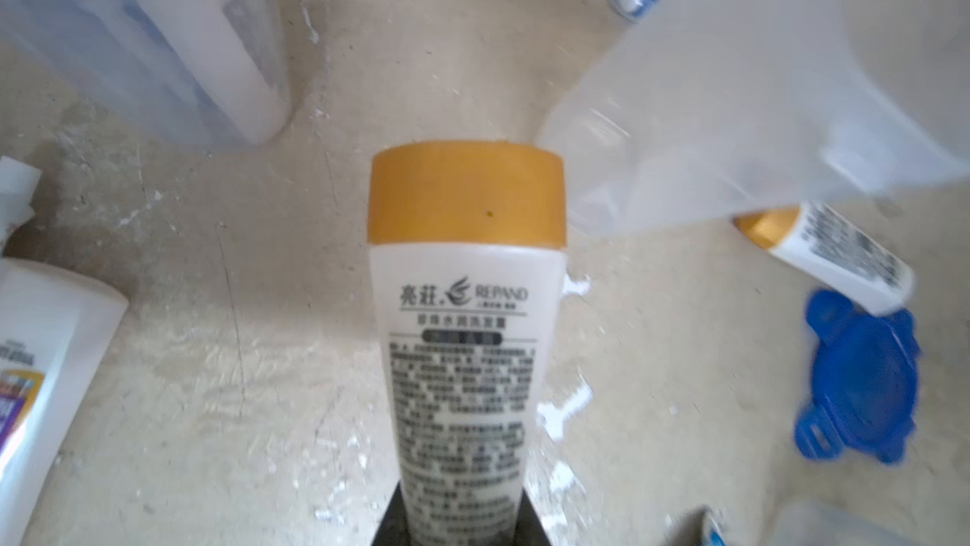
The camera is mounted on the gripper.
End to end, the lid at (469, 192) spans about 1.5 inches.
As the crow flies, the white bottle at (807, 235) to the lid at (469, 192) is 9.9 inches.
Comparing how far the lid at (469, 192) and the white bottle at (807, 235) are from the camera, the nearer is the lid.
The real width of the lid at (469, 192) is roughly 0.7 inches.
